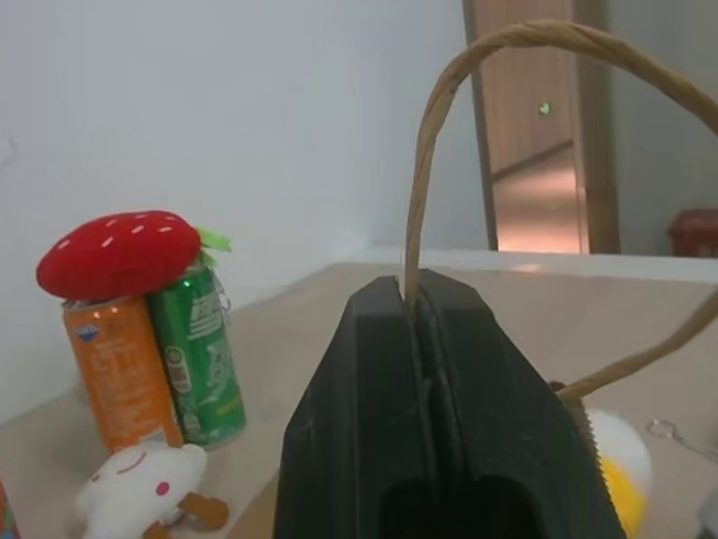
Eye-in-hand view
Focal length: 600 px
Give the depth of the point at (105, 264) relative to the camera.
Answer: 40.3 cm
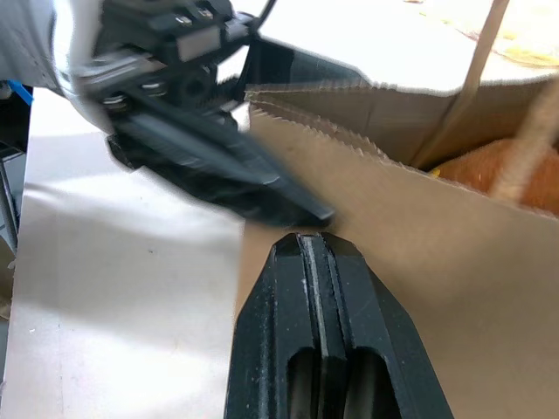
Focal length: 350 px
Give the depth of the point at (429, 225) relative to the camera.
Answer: 8.2 cm
